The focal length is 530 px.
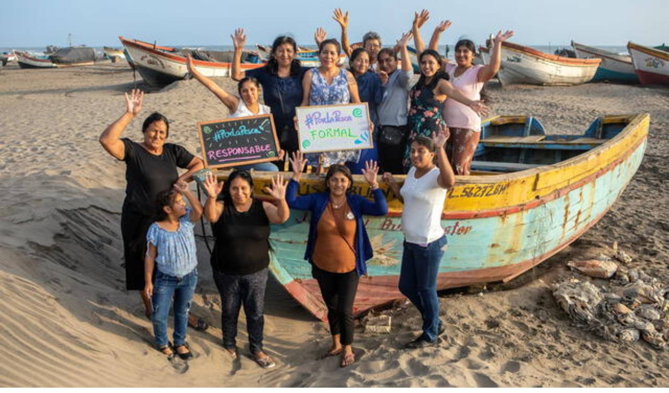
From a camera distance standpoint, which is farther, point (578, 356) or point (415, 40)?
point (415, 40)

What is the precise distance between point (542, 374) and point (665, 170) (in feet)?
27.2

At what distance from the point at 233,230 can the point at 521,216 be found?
2632 millimetres

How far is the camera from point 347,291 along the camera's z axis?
384 cm

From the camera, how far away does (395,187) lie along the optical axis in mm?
4051

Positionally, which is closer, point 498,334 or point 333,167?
point 333,167

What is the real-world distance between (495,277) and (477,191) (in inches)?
52.9

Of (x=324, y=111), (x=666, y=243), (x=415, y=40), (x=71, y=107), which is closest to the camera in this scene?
(x=324, y=111)

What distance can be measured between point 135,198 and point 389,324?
239 cm

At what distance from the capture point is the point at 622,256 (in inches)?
243

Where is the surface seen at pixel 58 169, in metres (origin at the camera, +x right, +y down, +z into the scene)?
(-4.24, -0.41, 8.06)

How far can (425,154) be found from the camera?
11.8 ft

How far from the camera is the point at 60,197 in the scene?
651cm

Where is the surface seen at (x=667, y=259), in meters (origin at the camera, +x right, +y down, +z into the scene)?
(3.91, 0.74, 6.18)

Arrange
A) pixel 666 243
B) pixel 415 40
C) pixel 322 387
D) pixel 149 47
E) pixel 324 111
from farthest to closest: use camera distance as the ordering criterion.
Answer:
pixel 149 47
pixel 666 243
pixel 415 40
pixel 324 111
pixel 322 387

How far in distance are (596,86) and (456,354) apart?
23.1 metres

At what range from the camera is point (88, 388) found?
342cm

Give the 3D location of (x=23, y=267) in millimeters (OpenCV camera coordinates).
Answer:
(-2697, 617, 4551)

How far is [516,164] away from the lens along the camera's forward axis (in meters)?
6.61

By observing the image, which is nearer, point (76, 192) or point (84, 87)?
point (76, 192)

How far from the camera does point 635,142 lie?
709cm

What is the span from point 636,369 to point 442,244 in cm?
188

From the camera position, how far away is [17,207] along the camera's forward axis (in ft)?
19.5
